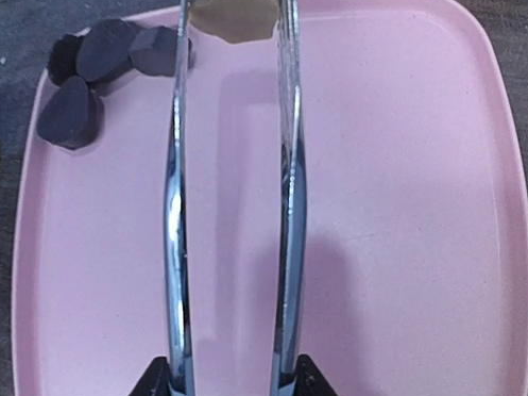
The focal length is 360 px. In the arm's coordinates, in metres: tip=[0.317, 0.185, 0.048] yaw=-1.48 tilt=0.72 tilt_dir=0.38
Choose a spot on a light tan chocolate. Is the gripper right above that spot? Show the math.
Light tan chocolate: pixel (234, 2)
Where the gripper would land: (255, 347)
Gap right in the image ~ 0.008 m (measured parallel to the ground, though from here the point appears left of the landing spot)
Gap up in the image ~ 0.107 m
Image right, in the arm's axes = (cos(yaw), sin(yaw)) = (cos(-1.48), sin(-1.48)) = (0.091, -0.996)
Image up, in the arm's axes = (-sin(yaw), cos(yaw)) = (0.996, 0.091)
Move = gap right * image right + gap up * image up = 0.008 * (0.091, -0.996) + 0.107 * (0.996, 0.091) = (0.107, 0.002) m
Target = tip + move = (0.317, 0.185) + (0.107, 0.002) = (0.424, 0.187) m
Length of the move = sqrt(0.107**2 + 0.002**2) = 0.107 m
Lined up (within 0.02 m)? 0.107 >= 0.02, so no
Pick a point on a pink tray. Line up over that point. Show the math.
Pink tray: pixel (391, 192)
Where the gripper would land: (255, 347)
Gap right in the image ~ 0.055 m
Gap up in the image ~ 0.057 m
Image right, in the arm's axes = (cos(yaw), sin(yaw)) = (cos(-1.48), sin(-1.48)) = (0.091, -0.996)
Image up, in the arm's axes = (-sin(yaw), cos(yaw)) = (0.996, 0.091)
Move = gap right * image right + gap up * image up = 0.055 * (0.091, -0.996) + 0.057 * (0.996, 0.091) = (0.062, -0.050) m
Target = tip + move = (0.317, 0.185) + (0.062, -0.050) = (0.379, 0.135) m
Length of the move = sqrt(0.062**2 + (-0.050)**2) = 0.080 m
Lined up to begin with (within 0.02 m)? 0.080 >= 0.02, so no
